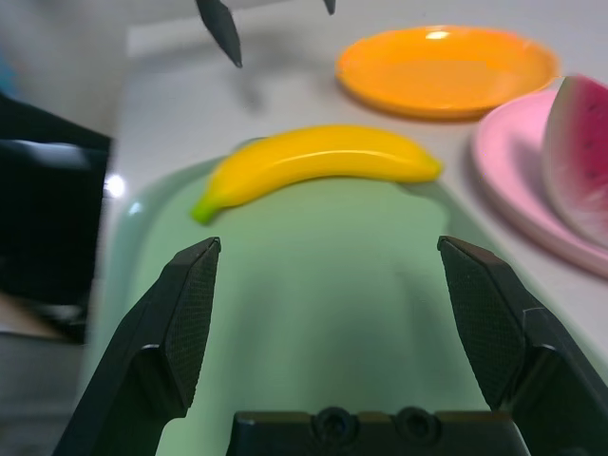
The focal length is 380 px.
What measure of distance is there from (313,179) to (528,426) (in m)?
0.20

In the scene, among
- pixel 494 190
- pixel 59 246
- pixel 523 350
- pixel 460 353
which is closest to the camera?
pixel 523 350

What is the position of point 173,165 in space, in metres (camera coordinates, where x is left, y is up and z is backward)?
(0.099, 0.049, -0.295)

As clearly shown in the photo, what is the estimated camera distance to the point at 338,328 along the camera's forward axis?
6.98 inches

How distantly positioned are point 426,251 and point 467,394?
7.7 centimetres

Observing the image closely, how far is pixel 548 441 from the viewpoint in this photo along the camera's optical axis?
76mm

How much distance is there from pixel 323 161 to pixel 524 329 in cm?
18.1

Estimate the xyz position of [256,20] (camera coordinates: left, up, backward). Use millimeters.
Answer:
(65, 317, -567)

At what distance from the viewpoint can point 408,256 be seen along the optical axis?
0.663ft

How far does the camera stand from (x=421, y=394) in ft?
0.50

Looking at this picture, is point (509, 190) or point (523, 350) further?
point (509, 190)

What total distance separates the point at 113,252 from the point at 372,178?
0.17m

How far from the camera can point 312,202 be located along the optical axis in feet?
0.80

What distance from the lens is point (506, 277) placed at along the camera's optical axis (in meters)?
0.09

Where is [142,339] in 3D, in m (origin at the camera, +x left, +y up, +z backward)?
(0.033, -0.024, -0.078)

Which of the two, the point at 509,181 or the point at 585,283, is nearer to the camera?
the point at 585,283

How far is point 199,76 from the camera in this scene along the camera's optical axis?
42.4 cm

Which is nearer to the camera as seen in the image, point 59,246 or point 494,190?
point 494,190

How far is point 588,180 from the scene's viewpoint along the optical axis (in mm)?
196

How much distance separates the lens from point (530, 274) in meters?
0.19

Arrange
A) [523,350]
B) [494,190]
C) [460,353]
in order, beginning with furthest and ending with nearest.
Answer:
1. [494,190]
2. [460,353]
3. [523,350]

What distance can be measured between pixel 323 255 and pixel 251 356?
2.72 inches
